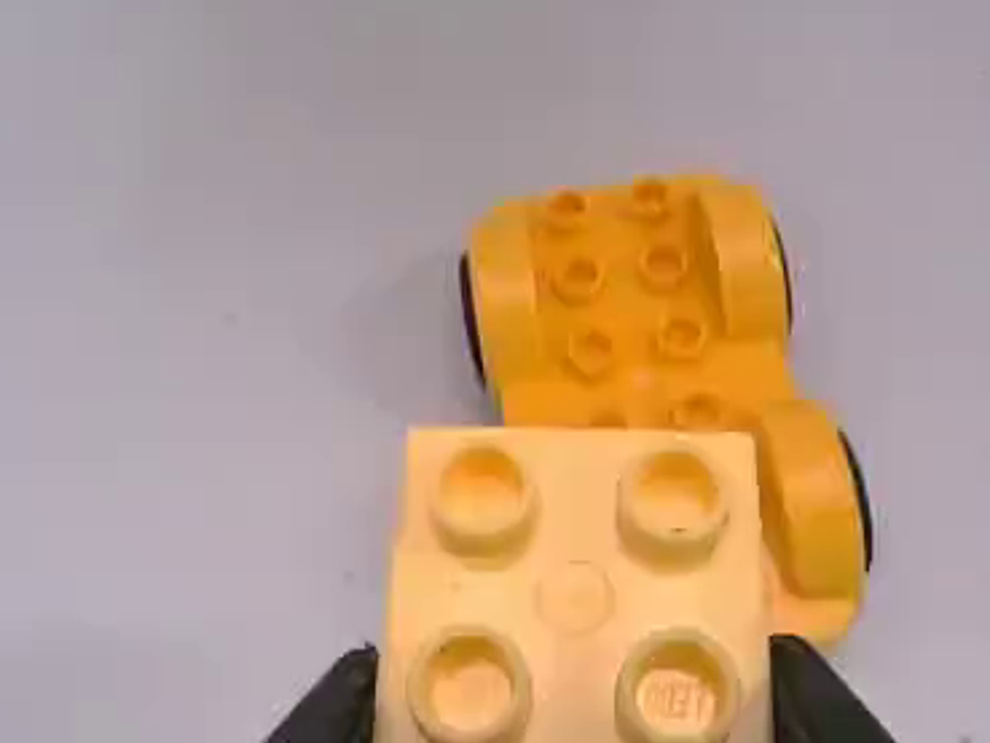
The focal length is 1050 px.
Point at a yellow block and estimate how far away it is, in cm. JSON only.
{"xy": [575, 717], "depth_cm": 8.3}
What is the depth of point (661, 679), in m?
0.085
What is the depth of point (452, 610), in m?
0.088
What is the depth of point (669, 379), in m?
0.180
